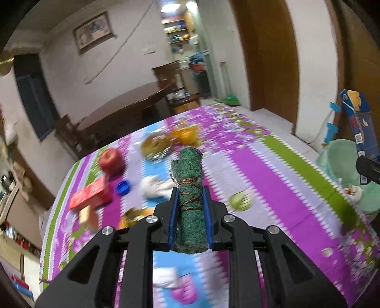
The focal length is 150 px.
- What's farther from the viewpoint: the red carton located at <91, 196> or the spot at pixel <115, 119>?
- The spot at pixel <115, 119>.
- What's farther from the viewpoint: the striped tablecloth located at <249, 166> or the red apple located at <111, 161>?
- The red apple.
- What's farther from the viewpoint: the white tissue wad located at <154, 187> or the blue bottle cap located at <123, 188>?
- The blue bottle cap.
- What's farther from the viewpoint: the spot at pixel <238, 213> or the spot at pixel <196, 69>?
- The spot at pixel <196, 69>.
- What's farther from the viewpoint: the spot at pixel <189, 37> or the spot at pixel <221, 43>?
- The spot at pixel <189, 37>.
